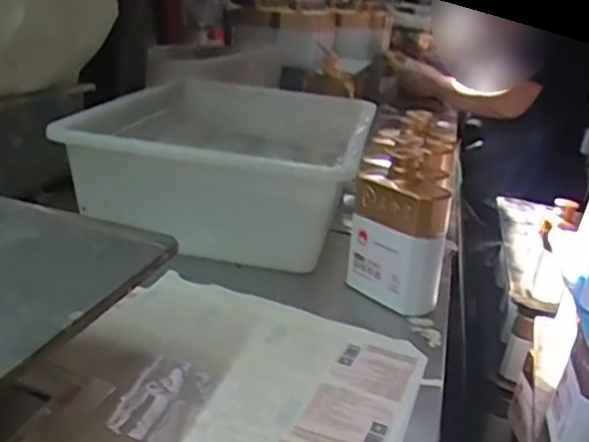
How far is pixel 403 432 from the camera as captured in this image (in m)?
0.501

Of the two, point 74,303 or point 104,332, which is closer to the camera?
point 74,303

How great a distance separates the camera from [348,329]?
0.659 meters

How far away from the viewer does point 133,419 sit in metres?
0.483

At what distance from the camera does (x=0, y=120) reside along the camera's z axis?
79.9cm

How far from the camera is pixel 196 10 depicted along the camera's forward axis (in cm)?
164.3

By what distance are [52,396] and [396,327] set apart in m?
0.353

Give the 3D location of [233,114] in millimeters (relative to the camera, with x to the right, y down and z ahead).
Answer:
(-123, -216, 1269)

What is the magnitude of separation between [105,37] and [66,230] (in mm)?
507

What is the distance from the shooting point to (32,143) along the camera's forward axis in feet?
2.821

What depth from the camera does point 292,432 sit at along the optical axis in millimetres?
496

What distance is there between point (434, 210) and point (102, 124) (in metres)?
0.417

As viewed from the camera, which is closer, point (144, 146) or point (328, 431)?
point (328, 431)

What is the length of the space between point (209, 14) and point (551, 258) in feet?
3.442

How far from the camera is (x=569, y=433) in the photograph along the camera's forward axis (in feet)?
2.328

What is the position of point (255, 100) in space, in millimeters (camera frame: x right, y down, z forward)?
(-77, -237, 1244)

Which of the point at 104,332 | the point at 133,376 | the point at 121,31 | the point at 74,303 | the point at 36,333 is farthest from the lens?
the point at 121,31

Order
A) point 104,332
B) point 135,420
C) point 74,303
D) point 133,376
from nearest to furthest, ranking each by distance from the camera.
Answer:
point 74,303 → point 135,420 → point 133,376 → point 104,332

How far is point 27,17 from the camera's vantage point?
2.538 feet

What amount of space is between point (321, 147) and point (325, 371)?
26.64 inches

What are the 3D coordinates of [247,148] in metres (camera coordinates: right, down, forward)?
(-0.097, -0.149, 1.291)

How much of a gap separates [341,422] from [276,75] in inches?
49.46

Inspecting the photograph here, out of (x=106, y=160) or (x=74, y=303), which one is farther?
(x=106, y=160)
